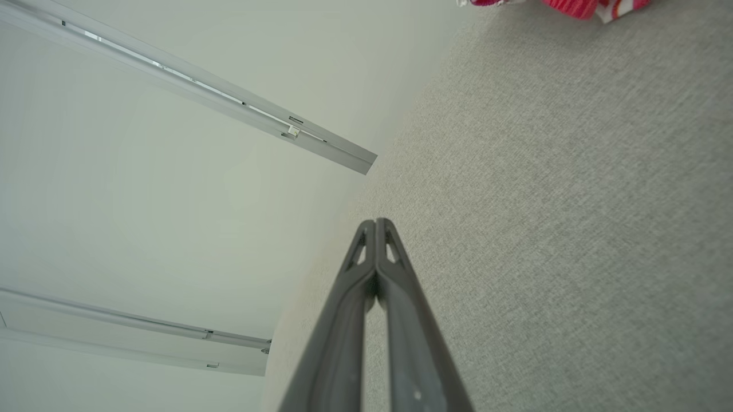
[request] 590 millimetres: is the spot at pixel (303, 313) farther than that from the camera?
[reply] No
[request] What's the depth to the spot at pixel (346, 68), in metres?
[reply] 0.637 metres.
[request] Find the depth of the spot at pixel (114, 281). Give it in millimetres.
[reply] Roughly 1000 millimetres from the viewpoint.
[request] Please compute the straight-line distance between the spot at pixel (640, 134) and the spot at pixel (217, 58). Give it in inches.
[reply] Close to 28.3 inches.
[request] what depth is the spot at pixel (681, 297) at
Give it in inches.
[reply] The spot at pixel (681, 297) sits about 4.0 inches away.
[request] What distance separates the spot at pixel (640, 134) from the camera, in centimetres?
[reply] Maybe 12.9 centimetres.
